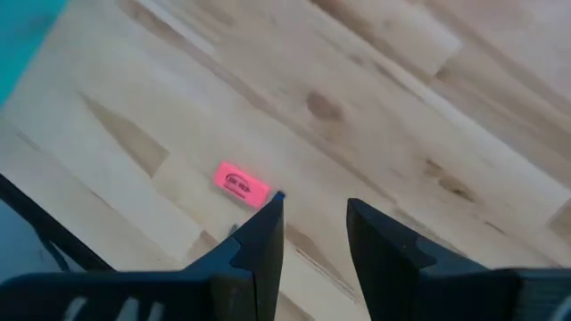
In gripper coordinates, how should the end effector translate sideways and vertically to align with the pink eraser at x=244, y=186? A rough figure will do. Left 5 cm; down 6 cm
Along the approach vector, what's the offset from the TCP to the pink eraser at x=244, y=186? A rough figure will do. 14 cm
